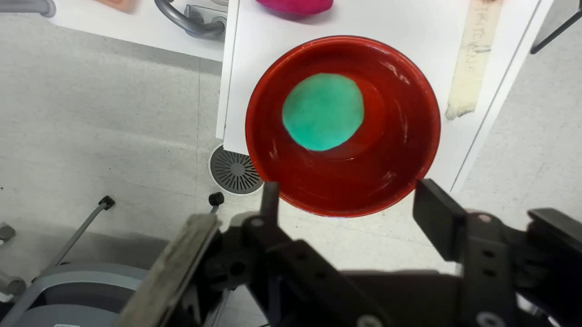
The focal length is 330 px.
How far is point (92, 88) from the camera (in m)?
1.286
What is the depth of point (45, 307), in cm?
99.3
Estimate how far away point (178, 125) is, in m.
1.291
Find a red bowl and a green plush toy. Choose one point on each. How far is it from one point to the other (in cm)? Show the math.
Red bowl: pixel (346, 180), depth ≈ 33.4 cm
Green plush toy: pixel (324, 102), depth ≈ 32.7 cm
Offset in the image plane ≈ 8.0 cm
Depth offset = 33.4 - 32.7 = 0.7 cm
Straight-line distance = √(offset in the image plane² + depth offset²) = √(8.0² + 0.7²) = 8.0 cm
